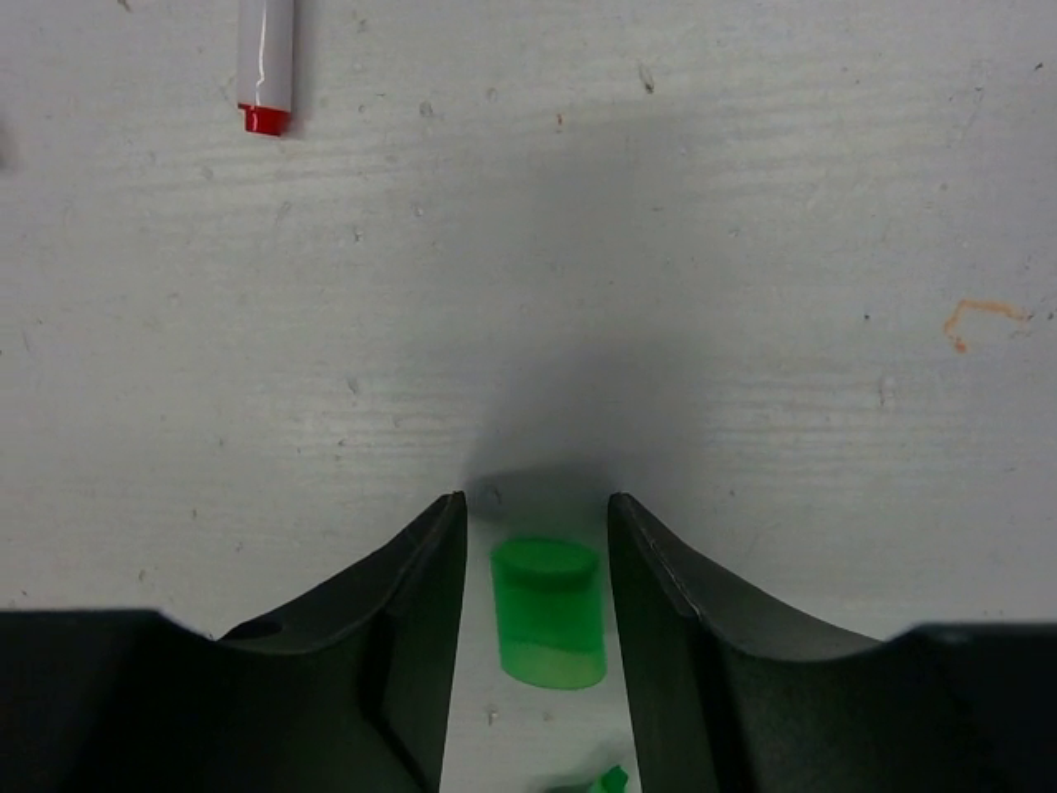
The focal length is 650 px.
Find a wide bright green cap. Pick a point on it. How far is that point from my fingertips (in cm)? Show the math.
Where the fingertips would meet: pixel (535, 484), depth ≈ 14.9 cm
Wide bright green cap: pixel (550, 612), depth ≈ 14.9 cm
Ahead = object depth - fingertip depth = 14.9 - 14.9 = 0.0 cm
Right of the fingertips ≈ 0.3 cm
Down from the fingertips ≈ 2.9 cm
Total distance = √(ahead² + right² + down²) = √(0.0² + 0.3² + 2.9²) = 2.9 cm
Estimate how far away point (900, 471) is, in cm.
14.1
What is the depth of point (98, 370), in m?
0.16
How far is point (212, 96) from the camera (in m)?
0.13
